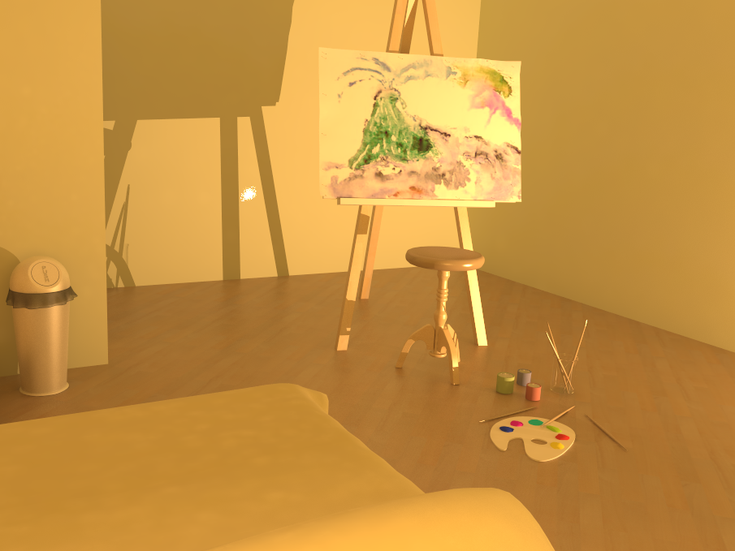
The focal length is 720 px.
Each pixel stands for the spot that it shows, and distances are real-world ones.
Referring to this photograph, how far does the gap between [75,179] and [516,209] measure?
3.23 m

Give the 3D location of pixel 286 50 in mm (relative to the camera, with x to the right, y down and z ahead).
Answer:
(-537, -1488, 4726)

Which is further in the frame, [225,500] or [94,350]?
[94,350]

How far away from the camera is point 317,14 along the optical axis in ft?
15.7

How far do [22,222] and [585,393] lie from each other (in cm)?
245

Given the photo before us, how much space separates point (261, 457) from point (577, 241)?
3.67m

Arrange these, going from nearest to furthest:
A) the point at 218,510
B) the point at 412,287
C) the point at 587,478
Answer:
1. the point at 218,510
2. the point at 587,478
3. the point at 412,287

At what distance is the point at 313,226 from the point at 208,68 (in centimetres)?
129

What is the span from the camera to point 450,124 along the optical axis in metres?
3.58

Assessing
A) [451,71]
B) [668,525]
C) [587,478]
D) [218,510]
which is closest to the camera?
[218,510]

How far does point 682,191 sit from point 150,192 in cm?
315

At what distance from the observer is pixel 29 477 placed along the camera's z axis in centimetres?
136

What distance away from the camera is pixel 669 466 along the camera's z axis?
8.20 feet

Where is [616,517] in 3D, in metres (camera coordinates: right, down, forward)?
(0.73, 0.71, 2.15)

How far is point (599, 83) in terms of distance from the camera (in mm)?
4491

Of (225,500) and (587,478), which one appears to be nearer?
(225,500)

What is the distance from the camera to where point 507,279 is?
17.5ft

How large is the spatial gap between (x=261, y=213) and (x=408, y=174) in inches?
64.7

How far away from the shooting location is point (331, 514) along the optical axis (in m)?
1.18

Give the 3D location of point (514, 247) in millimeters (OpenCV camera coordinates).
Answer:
(1071, -208, 5267)

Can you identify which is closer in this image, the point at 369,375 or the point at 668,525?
the point at 668,525

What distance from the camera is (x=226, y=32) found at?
4.50 m

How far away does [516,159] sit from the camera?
12.1 feet
